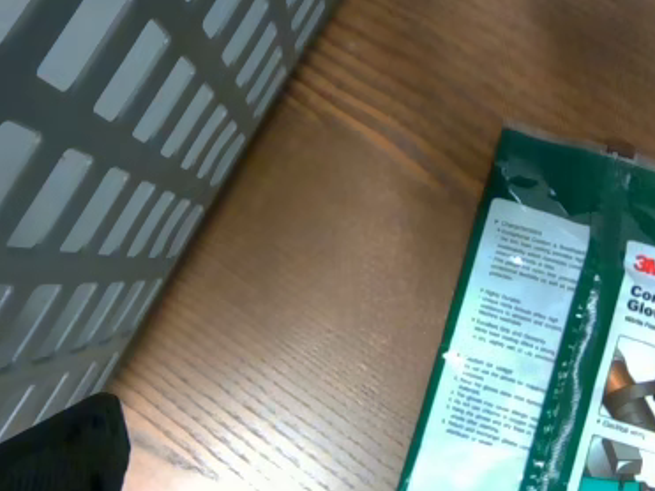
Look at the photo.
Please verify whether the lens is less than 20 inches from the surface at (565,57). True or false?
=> true
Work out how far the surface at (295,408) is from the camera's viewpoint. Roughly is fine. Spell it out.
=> twelve inches
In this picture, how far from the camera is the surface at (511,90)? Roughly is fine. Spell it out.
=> twelve inches
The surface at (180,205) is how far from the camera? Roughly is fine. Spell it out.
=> ten inches
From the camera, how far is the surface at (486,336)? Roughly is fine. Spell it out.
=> eleven inches
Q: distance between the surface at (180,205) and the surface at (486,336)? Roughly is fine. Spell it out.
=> six inches
